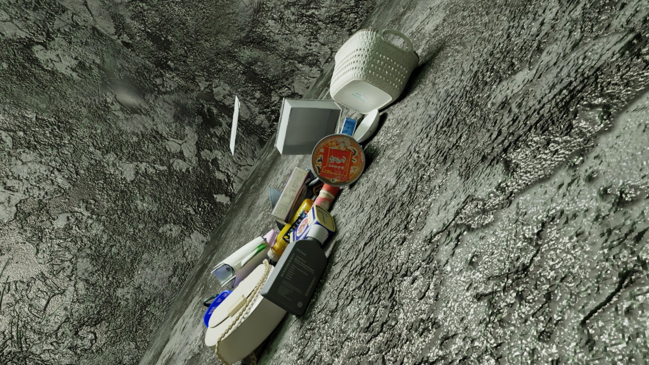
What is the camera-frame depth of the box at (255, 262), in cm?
141.5
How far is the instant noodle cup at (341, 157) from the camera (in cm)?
111.5
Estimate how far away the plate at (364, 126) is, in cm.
120.0
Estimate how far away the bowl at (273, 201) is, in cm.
141.6
